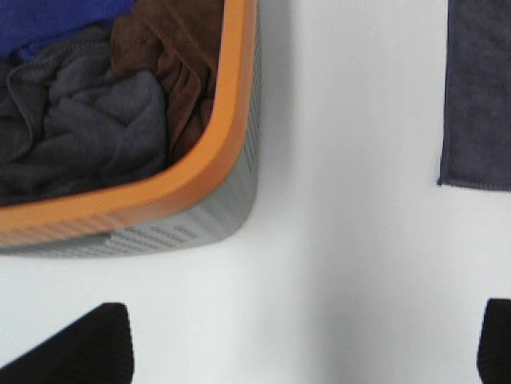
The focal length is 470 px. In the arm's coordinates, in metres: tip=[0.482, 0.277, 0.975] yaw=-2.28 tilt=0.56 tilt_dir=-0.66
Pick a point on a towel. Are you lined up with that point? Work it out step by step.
Towel: pixel (169, 38)
Going straight down, the gripper lands at: (306, 313)
Gap right in the image ≈ -0.096 m
Gap up in the image ≈ 0.186 m
Image right, in the arm's axes = (cos(yaw), sin(yaw)) = (cos(-2.28), sin(-2.28)) = (-0.651, -0.759)
Image up, in the arm's axes = (-sin(yaw), cos(yaw)) = (0.759, -0.651)
Move = gap right × image right + gap up × image up = -0.096 × (-0.651, -0.759) + 0.186 × (0.759, -0.651) = (0.204, -0.048) m
Target = tip + move = (0.482, 0.277) + (0.204, -0.048) = (0.686, 0.229) m
Length of the move = √(0.204² + (-0.048)²) = 0.210 m
Lined up (within 0.02 m)? 0.210 ≥ 0.02, so no
